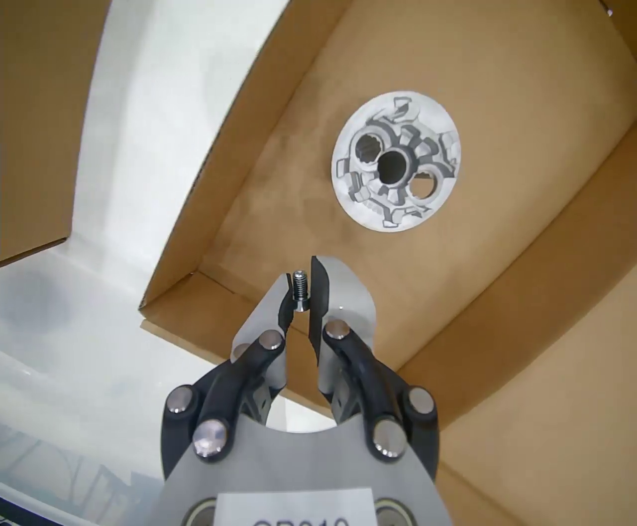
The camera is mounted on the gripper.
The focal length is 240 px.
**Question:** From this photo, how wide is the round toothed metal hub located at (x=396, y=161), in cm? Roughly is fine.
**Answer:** approximately 6 centimetres

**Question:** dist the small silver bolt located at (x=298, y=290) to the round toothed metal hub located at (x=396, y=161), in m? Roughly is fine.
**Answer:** approximately 0.08 metres

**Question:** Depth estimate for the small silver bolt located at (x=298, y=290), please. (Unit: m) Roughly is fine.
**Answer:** approximately 0.12 metres

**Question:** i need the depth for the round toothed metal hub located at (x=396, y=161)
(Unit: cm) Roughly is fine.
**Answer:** approximately 11 centimetres

